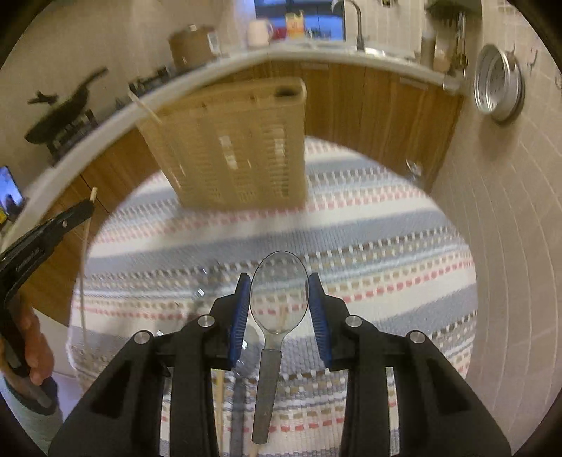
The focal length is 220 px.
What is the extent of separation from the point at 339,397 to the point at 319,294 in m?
0.142

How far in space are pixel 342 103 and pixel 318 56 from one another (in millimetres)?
289

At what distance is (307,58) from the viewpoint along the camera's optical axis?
0.842 meters

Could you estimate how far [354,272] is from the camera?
227mm

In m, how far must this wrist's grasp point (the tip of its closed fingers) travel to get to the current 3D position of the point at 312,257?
0.119

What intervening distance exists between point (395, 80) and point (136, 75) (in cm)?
136.5

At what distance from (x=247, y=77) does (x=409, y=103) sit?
805mm

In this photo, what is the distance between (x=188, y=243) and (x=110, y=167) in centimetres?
46.0

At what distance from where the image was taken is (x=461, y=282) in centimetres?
19.7

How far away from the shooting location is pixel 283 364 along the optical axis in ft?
0.588

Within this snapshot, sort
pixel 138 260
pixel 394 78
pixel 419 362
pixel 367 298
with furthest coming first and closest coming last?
pixel 394 78, pixel 138 260, pixel 367 298, pixel 419 362

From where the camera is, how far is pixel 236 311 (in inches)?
3.46

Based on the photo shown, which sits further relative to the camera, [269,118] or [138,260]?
[138,260]

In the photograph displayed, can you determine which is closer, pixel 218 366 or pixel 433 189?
pixel 218 366

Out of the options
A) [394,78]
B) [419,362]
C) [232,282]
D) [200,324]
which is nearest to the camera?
[419,362]

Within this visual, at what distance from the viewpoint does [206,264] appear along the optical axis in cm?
25.0

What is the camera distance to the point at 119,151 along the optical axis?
0.474m

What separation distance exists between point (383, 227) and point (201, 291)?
236 mm

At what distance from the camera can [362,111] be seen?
960 mm

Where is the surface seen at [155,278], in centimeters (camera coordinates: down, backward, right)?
(6.4, -24.3, -16.3)

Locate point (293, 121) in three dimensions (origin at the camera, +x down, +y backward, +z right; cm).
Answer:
(-10.1, -18.6, 1.2)

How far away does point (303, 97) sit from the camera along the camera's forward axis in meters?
0.172

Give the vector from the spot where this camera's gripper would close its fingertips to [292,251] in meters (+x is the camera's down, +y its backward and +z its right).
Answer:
(-0.011, -0.121, 0.013)

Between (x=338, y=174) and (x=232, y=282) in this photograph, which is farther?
(x=338, y=174)

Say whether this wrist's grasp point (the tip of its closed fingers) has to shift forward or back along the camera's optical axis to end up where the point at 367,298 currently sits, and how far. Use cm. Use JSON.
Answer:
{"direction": "forward", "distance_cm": 7.9}

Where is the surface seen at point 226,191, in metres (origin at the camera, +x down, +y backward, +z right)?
(-0.048, -0.267, -0.069)

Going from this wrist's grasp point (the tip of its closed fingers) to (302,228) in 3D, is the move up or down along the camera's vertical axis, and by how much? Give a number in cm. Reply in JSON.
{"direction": "up", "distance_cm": 3.7}
